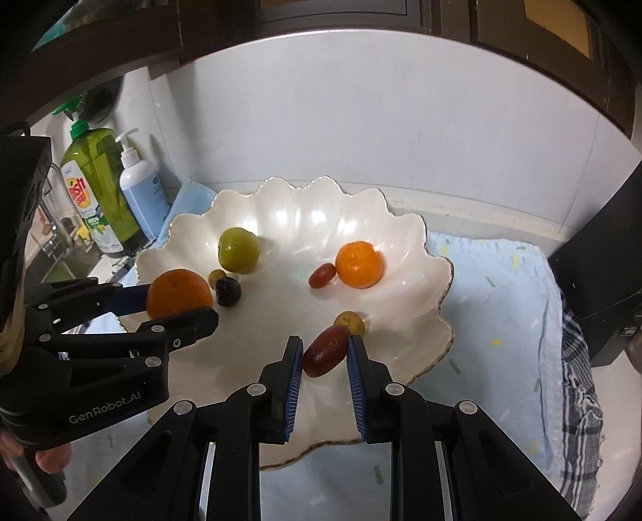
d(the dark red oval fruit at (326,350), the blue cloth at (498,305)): 20.3 centimetres.
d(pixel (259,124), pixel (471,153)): 24.2 centimetres.
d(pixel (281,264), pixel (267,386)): 19.7 centimetres.
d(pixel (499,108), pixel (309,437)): 32.6 centimetres.
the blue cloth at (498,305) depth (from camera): 20.8 centimetres.
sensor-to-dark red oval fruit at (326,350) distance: 11.1 centimetres.
